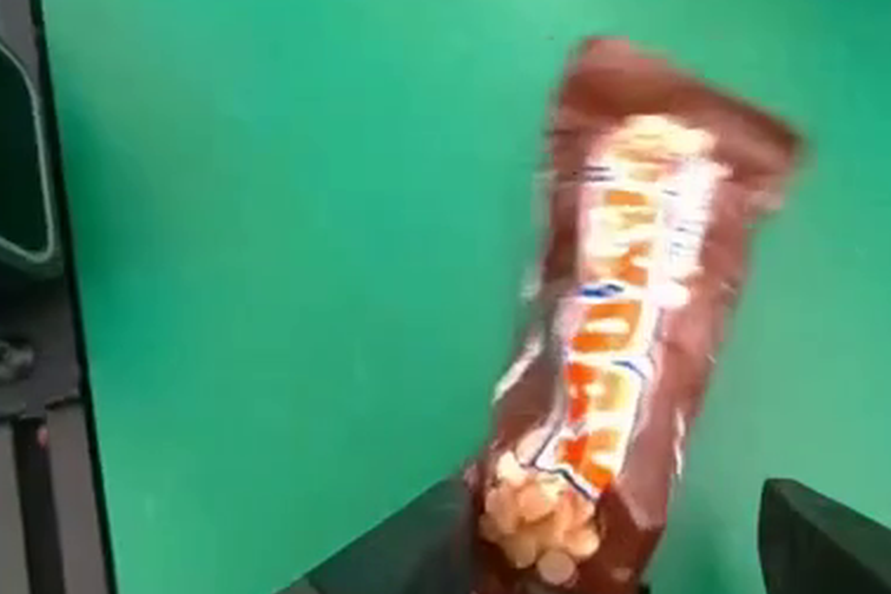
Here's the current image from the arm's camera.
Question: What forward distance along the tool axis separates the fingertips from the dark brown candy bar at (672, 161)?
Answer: 25 millimeters

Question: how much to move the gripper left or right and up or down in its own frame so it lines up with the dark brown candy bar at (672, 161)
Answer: 8 millimeters right and 47 millimeters up

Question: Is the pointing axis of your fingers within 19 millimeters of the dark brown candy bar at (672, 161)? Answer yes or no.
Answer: No

